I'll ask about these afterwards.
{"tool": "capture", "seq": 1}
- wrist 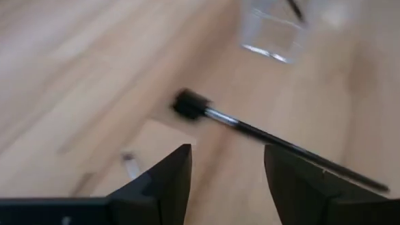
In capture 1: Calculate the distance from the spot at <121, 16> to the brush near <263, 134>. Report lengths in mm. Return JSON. {"answer_mm": 190}
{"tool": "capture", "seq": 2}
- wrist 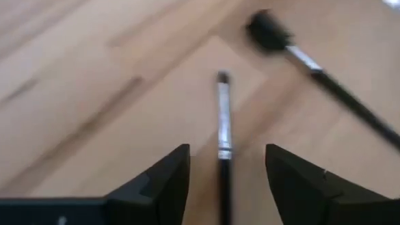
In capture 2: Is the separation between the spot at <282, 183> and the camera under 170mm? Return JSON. {"answer": true}
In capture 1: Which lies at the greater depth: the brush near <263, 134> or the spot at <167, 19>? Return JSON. {"answer": "spot at <167, 19>"}
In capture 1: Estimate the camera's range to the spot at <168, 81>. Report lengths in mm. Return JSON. {"answer_mm": 186}
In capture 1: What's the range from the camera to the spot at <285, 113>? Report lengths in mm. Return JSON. {"answer_mm": 167}
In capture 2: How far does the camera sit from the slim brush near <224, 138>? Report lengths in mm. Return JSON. {"answer_mm": 115}
